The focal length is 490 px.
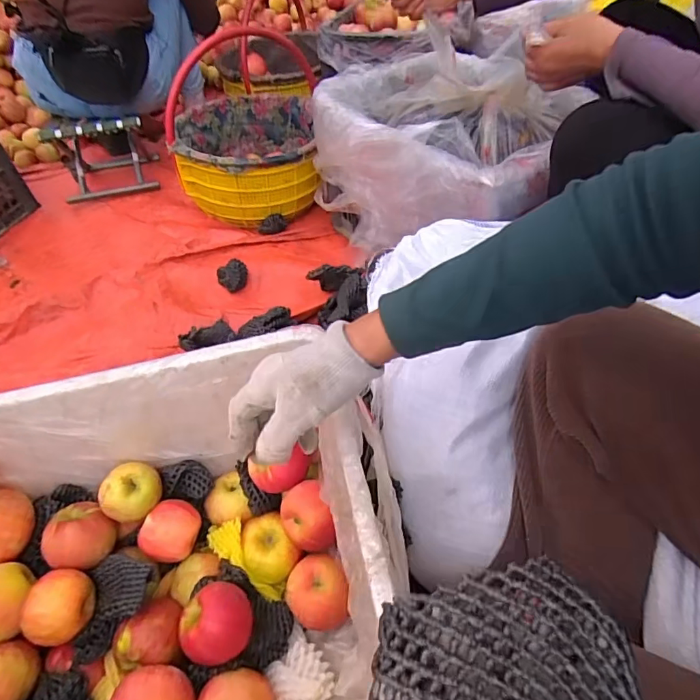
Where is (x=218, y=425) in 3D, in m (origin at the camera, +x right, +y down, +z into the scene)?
(-0.156, 0.089, 0.575)

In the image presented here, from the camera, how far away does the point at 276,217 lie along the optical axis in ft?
3.658

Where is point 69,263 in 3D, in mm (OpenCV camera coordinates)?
(-666, -207, 1127)

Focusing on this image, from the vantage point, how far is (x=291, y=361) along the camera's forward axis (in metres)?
0.360

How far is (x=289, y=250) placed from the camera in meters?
1.082

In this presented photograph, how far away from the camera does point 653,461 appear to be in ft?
1.342

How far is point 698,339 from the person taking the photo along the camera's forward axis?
1.340 ft

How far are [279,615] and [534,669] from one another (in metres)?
0.398

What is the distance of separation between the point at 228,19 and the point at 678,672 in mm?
2287

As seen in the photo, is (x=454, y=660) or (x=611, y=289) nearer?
(x=454, y=660)

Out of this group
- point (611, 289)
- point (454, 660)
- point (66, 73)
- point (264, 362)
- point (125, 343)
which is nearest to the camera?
point (454, 660)

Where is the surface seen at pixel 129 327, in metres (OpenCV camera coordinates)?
(-0.426, -0.044, 0.923)

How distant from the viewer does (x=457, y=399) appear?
19.51 inches

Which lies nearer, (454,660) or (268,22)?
(454,660)

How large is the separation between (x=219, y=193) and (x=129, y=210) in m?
0.347

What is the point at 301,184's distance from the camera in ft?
3.590

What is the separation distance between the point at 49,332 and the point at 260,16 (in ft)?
5.577

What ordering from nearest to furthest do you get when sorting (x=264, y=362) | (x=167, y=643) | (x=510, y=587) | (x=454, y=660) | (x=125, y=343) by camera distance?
1. (x=454, y=660)
2. (x=510, y=587)
3. (x=264, y=362)
4. (x=167, y=643)
5. (x=125, y=343)

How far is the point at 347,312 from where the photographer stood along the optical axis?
31.88 inches

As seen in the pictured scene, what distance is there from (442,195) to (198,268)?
57.0 cm

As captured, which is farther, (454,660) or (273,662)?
(273,662)

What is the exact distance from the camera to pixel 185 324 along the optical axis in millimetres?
936

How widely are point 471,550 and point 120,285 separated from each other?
889 millimetres
